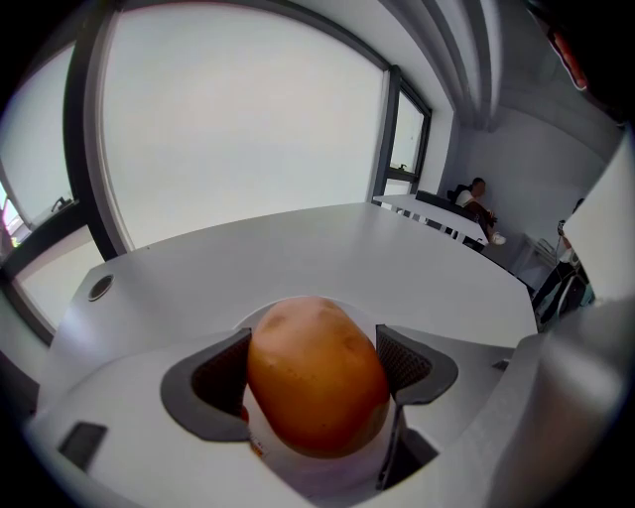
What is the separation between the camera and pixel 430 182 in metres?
1.408

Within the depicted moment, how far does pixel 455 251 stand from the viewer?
31.9 centimetres

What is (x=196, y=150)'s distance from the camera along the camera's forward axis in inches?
16.19

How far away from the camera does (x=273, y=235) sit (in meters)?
0.296

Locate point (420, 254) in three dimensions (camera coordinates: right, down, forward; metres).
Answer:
(0.224, -0.003, 0.289)

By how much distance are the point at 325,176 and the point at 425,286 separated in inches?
33.42

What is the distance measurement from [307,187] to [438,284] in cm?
79.6

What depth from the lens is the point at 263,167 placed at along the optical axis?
2.019ft

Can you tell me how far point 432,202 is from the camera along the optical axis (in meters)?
0.862

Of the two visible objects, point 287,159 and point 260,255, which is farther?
point 287,159

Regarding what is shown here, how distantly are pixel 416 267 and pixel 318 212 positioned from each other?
28.7cm

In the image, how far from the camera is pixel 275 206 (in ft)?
2.499

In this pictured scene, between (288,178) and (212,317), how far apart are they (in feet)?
2.453

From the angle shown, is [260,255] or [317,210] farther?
[317,210]

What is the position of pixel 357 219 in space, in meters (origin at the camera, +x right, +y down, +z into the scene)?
(0.114, -0.101, 0.407)

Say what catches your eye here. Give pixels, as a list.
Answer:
- potato (316, 376)

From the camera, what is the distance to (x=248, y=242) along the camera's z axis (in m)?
0.268

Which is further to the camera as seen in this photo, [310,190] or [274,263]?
[310,190]
